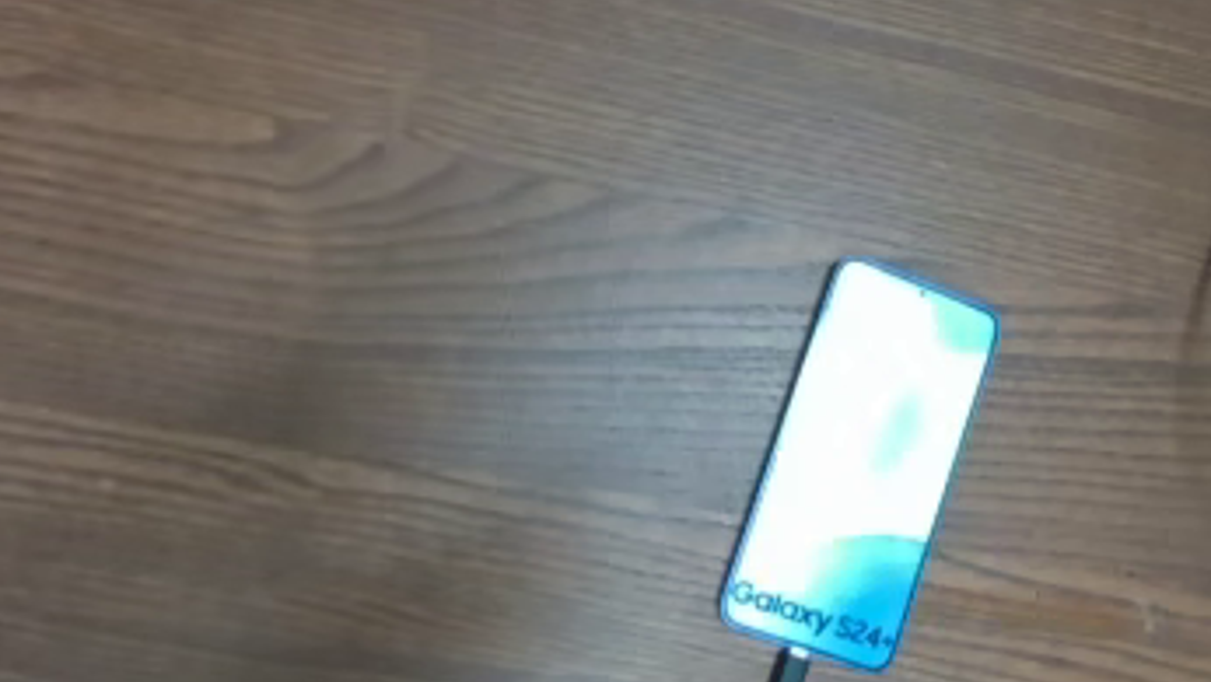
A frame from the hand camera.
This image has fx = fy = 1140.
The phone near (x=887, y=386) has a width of 7 centimetres.
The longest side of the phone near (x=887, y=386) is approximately 16 centimetres.
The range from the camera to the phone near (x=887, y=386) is 47 centimetres.
